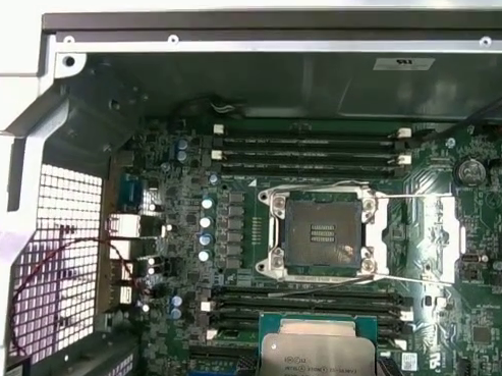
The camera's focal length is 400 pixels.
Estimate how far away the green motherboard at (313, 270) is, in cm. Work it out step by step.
Actual size ≈ 28.0 cm
Edges: (140, 267), (501, 274)
Size in the image = √((501 − 140)² + (274 − 267)²) = 361 px
Depth = focal length × actual size / size in the image = 400 × 28.0 / 361 = 31.0 cm
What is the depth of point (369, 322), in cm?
15.1
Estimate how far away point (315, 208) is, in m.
0.315
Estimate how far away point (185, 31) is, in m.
0.183
